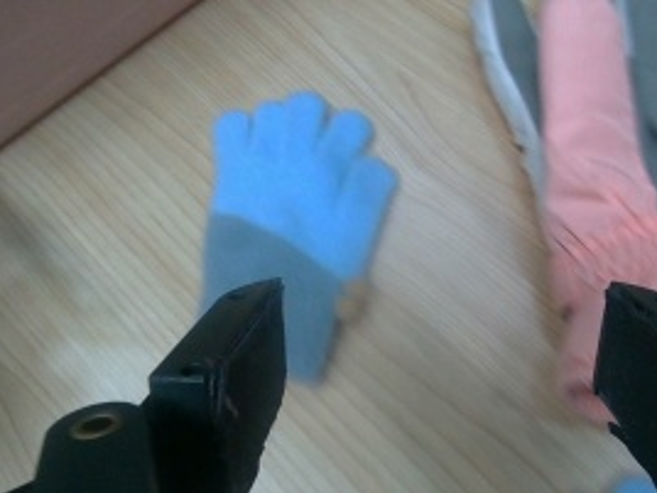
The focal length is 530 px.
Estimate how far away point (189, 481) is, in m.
0.071
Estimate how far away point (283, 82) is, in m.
0.268
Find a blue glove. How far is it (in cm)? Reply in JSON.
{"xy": [305, 190], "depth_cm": 23.4}
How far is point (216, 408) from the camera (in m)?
0.069
